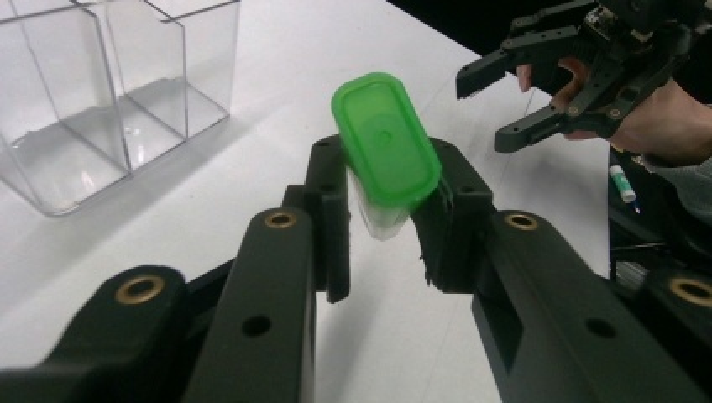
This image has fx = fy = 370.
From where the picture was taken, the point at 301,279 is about 6 cm away.
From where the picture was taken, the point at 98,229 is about 19 cm away.
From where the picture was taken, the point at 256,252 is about 7 cm away.
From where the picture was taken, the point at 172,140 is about 23 cm away.
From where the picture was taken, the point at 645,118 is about 28 cm away.
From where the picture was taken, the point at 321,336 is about 19 cm away.
